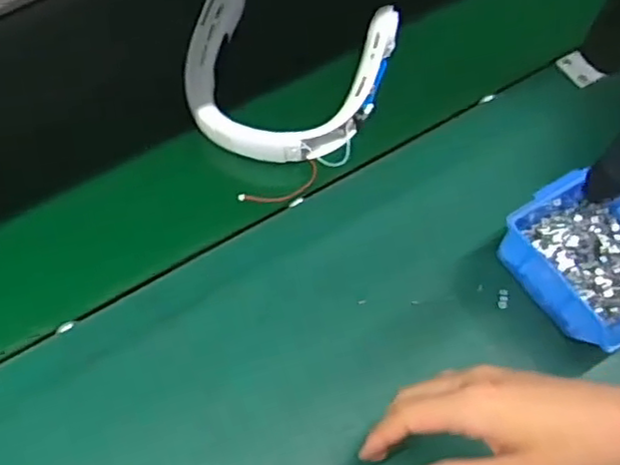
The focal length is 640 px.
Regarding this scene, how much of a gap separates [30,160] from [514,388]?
0.707 metres

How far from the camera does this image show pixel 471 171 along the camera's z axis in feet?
2.113

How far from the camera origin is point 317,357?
587 millimetres

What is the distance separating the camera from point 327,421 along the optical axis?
0.572 metres

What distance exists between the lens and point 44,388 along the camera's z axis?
57.6 cm

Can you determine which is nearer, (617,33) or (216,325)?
(216,325)

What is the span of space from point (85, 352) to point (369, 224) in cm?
29.5

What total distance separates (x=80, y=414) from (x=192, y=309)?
141 mm

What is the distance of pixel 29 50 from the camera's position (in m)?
0.855

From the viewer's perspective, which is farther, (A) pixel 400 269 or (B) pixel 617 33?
(B) pixel 617 33

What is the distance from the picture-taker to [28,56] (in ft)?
2.795

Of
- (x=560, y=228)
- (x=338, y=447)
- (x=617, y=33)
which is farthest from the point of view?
(x=617, y=33)

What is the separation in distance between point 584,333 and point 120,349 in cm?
41.2

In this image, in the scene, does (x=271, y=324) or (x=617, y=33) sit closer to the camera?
(x=271, y=324)

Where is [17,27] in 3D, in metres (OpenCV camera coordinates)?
(-0.392, -0.274, 0.850)

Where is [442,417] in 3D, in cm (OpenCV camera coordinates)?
(8.5, 11.9, 41.3)

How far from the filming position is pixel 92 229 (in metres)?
0.611

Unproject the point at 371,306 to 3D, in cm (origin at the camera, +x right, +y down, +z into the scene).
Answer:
(5.7, 6.9, 59.9)

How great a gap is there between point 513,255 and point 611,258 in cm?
10.0

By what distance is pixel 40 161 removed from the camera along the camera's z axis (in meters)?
0.859

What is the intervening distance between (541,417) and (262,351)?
277 millimetres

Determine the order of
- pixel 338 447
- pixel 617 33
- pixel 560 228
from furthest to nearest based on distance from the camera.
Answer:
pixel 617 33, pixel 560 228, pixel 338 447

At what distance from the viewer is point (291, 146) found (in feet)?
2.143
